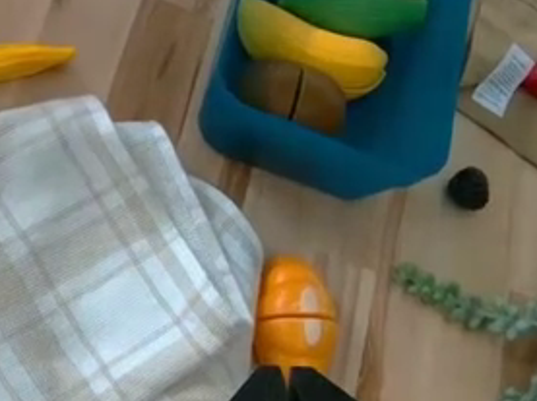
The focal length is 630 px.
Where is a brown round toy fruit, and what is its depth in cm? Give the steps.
Pixel: (287, 90)
Edges: (245, 74), (343, 110)
Size in the image = sqrt((343 - 245)^2 + (110 - 74)^2) = 104 px
Real size: about 5.4 cm
Depth = focal length * real size / size in the image = 630 * 5.4 / 104 = 32.7 cm
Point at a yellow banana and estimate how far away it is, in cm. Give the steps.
Pixel: (280, 35)
Edges: (237, 22), (381, 79)
Size in the image = sqrt((381 - 237)^2 + (79 - 22)^2) = 155 px
Real size: about 8.9 cm
Depth = focal length * real size / size in the image = 630 * 8.9 / 155 = 36.2 cm
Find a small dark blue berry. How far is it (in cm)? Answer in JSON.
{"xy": [470, 185], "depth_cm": 38.5}
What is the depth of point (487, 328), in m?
0.383
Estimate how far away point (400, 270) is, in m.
0.369
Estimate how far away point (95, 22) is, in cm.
34.3
